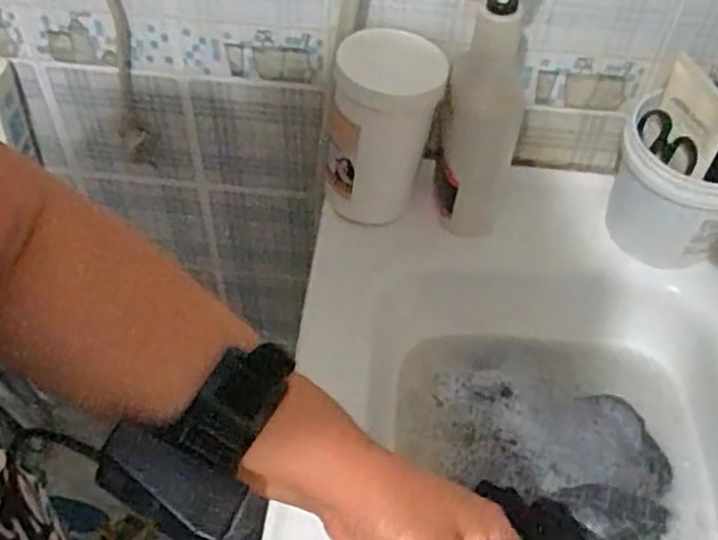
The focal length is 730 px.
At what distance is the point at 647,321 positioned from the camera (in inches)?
27.30

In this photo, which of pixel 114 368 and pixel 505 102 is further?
pixel 505 102

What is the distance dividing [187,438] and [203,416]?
12mm

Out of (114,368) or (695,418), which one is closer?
(114,368)

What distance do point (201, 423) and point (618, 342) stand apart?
48.8 cm

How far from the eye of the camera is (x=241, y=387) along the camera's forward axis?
1.162 ft

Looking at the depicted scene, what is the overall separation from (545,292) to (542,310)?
0.02m

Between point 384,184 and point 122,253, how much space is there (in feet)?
1.18

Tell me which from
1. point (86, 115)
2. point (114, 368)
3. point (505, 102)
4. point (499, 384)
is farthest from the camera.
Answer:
point (86, 115)

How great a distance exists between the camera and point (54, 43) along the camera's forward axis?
73.2cm

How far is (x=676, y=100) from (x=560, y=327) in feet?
0.81

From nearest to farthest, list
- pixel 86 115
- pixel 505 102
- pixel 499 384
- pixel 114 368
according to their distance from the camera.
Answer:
pixel 114 368 → pixel 505 102 → pixel 499 384 → pixel 86 115

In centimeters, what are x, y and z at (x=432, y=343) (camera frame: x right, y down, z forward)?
(7.3, 7.3, 72.2)

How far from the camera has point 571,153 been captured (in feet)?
2.44

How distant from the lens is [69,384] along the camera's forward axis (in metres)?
0.34

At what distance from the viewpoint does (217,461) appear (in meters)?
0.34

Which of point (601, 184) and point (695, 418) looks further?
point (601, 184)

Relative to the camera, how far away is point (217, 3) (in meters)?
0.68

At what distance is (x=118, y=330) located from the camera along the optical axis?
35.6 centimetres

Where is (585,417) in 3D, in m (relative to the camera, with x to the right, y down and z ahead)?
(0.209, 0.136, 0.672)

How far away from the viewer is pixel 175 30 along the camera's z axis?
70.1cm

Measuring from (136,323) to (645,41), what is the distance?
0.51 meters

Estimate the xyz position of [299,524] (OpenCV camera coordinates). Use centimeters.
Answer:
(-3.8, 16.2, 46.4)
